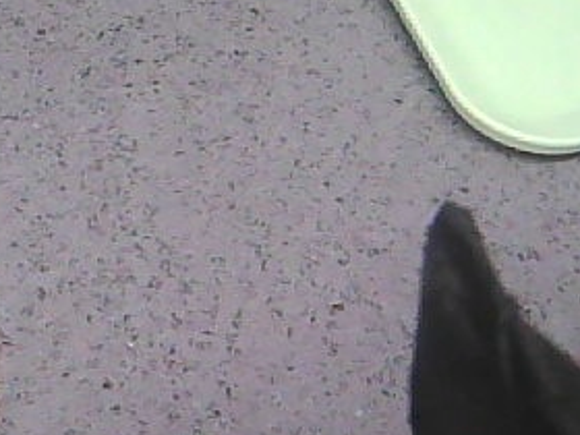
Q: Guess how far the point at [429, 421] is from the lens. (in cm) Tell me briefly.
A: 11.7 cm.
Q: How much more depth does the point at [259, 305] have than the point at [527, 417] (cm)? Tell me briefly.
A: 21.9 cm.
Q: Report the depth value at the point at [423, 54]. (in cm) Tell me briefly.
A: Estimated at 35.3 cm.
